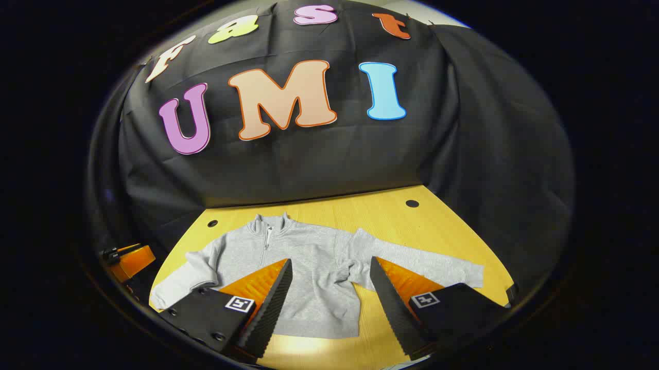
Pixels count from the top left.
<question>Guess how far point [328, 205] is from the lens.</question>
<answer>about 24.9 inches</answer>
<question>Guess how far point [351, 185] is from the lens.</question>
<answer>about 25.8 inches</answer>
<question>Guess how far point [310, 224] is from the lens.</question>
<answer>about 20.6 inches</answer>
